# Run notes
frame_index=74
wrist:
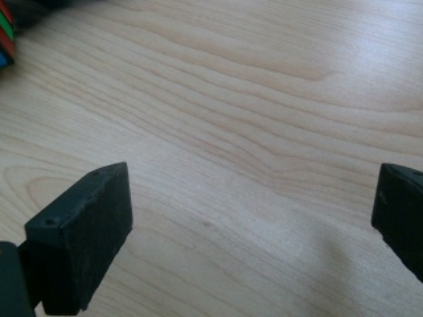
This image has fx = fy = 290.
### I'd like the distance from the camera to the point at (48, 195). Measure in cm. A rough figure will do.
From where the picture was taken, the point at (48, 195) is about 13cm away.

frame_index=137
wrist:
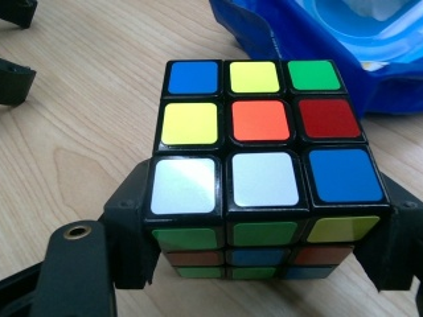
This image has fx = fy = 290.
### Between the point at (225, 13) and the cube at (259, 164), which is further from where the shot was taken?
As for the cube at (259, 164) and the point at (225, 13), the farther away is the point at (225, 13).

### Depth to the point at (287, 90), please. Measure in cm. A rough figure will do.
The depth of the point at (287, 90) is 8cm.

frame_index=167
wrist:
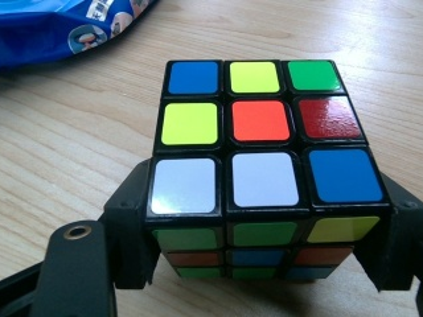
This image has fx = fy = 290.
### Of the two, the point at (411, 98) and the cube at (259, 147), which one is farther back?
Between the point at (411, 98) and the cube at (259, 147), the object deeper in the scene is the point at (411, 98).

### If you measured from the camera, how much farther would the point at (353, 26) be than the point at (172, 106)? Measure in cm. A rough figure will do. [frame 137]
The distance from the camera to the point at (353, 26) minus the distance to the point at (172, 106) comes out to 8cm.

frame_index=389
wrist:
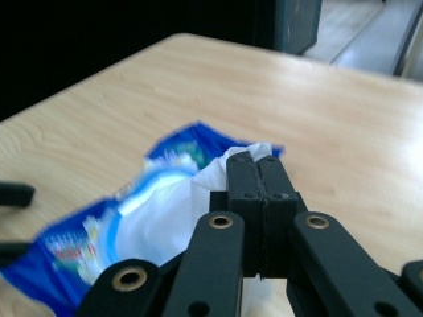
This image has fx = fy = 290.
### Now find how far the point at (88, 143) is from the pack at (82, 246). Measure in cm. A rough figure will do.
Going straight from the pack at (82, 246) to the point at (88, 143) covers 18cm.

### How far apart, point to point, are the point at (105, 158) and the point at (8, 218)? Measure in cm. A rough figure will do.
Going straight from the point at (105, 158) to the point at (8, 218) covers 10cm.

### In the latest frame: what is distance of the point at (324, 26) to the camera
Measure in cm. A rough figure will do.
From where the picture was taken, the point at (324, 26) is about 226cm away.

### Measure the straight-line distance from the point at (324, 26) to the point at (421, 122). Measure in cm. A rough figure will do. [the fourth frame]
The distance from the point at (324, 26) to the point at (421, 122) is 229cm.

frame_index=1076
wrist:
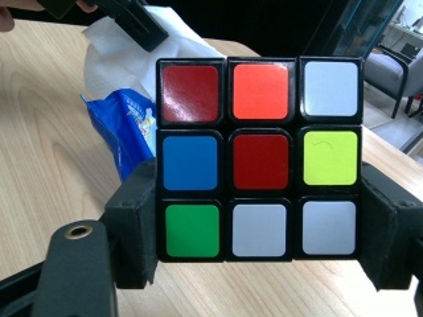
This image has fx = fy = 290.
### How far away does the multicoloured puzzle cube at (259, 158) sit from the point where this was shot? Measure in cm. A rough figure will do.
Measured from the camera, the multicoloured puzzle cube at (259, 158) is 8cm away.

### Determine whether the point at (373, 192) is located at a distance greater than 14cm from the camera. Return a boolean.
false

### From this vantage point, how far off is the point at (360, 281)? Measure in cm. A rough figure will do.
The point at (360, 281) appears at a camera distance of 22cm.

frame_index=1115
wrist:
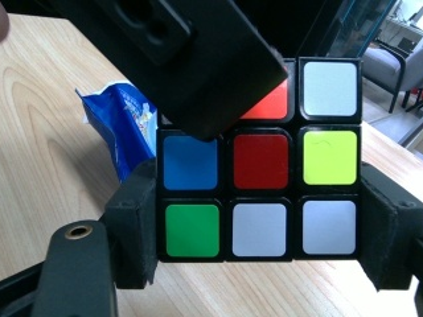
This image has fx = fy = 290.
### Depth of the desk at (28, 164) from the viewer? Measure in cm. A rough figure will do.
Along the camera's viewing axis, the desk at (28, 164) is 21cm out.

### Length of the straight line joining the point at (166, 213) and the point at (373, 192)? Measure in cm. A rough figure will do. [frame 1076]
The segment joining the point at (166, 213) and the point at (373, 192) has a length of 6cm.

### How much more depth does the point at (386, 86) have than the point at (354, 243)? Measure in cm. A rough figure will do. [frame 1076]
The depth of the point at (386, 86) exceeds that of the point at (354, 243) by 283cm.

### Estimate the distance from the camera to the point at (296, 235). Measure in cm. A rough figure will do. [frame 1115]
The camera is separated from the point at (296, 235) by 8cm.

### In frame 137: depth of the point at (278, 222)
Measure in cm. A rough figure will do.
The point at (278, 222) appears at a camera distance of 6cm.

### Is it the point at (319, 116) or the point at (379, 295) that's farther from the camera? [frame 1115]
Comparing the point at (319, 116) with the point at (379, 295), the object at greater depth is the point at (379, 295).

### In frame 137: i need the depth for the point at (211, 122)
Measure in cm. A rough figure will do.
In camera coordinates, the point at (211, 122) has a depth of 8cm.

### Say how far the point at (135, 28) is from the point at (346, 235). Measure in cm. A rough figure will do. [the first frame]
The estimated distance from the point at (346, 235) to the point at (135, 28) is 17cm.

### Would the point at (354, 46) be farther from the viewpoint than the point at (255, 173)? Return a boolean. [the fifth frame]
true

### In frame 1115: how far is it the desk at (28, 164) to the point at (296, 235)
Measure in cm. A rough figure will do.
Measured point to point, the desk at (28, 164) and the point at (296, 235) are 20cm apart.

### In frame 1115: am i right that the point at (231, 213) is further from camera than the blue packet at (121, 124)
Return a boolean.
false

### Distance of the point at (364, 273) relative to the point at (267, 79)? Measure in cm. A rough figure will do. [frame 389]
The point at (267, 79) and the point at (364, 273) are 40cm apart.

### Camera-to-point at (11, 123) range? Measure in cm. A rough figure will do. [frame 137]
As far as I can tell, the point at (11, 123) is 16cm from the camera.

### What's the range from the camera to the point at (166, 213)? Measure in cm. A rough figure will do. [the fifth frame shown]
The depth at the point at (166, 213) is 8cm.

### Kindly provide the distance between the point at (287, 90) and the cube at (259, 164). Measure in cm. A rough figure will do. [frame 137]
The distance from the point at (287, 90) to the cube at (259, 164) is 3cm.

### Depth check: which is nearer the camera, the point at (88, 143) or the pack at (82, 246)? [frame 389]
In the depth comparison of the point at (88, 143) and the pack at (82, 246), the closer one is the pack at (82, 246).

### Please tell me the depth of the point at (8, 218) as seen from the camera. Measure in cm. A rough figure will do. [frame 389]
The point at (8, 218) sits 28cm from the camera.

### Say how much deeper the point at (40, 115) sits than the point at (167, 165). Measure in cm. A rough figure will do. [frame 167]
The extra depth of the point at (40, 115) over the point at (167, 165) is 9cm.

